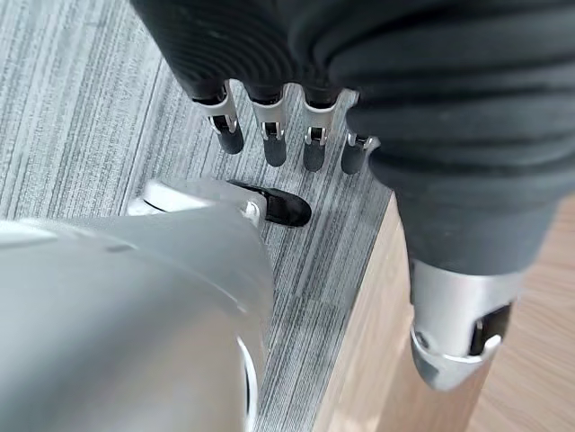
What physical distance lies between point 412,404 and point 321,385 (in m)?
0.199

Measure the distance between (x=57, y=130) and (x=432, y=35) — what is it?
642 mm

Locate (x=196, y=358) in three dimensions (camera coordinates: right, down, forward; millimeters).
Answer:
(-30, 39, 87)

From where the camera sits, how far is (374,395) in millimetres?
602

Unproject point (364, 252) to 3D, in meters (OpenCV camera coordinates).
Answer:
(0.156, 0.046, 0.633)

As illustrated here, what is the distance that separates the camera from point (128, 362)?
7.0 cm

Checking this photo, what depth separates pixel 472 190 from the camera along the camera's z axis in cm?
5.4

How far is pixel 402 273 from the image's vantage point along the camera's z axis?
584mm

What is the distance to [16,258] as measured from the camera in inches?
2.97

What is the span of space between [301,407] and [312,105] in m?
0.689

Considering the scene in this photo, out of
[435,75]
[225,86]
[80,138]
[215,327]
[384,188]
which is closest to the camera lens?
[435,75]

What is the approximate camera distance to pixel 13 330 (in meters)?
0.060

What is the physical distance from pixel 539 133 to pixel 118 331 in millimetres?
99

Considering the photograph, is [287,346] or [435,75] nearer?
[435,75]

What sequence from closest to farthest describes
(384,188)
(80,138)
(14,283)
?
(14,283), (80,138), (384,188)

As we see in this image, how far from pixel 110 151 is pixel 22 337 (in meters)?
0.555

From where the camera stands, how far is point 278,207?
21.95 inches

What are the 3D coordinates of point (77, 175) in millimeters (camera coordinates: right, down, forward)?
(-387, -100, 509)

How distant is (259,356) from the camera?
12.5 cm

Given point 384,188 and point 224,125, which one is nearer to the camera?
point 224,125

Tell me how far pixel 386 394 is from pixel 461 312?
642 millimetres

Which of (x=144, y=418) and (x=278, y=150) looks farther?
(x=278, y=150)

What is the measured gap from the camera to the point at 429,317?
0.080 m
